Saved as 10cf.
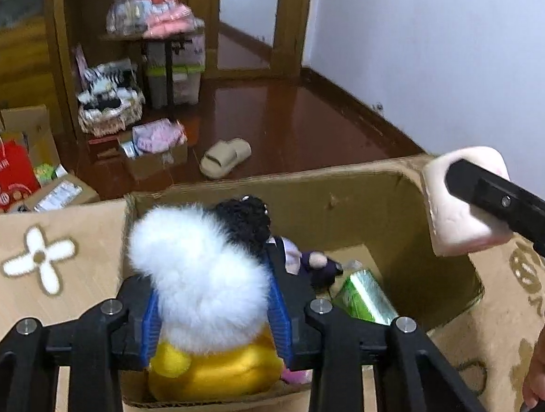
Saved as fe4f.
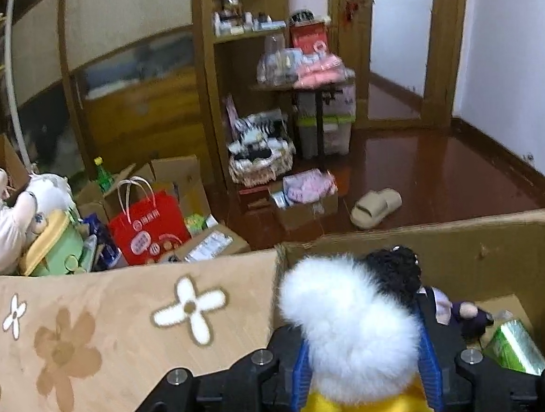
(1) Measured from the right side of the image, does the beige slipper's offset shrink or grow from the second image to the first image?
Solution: grow
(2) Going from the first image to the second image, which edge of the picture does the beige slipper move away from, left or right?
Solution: left
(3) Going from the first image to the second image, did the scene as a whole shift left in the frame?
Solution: no
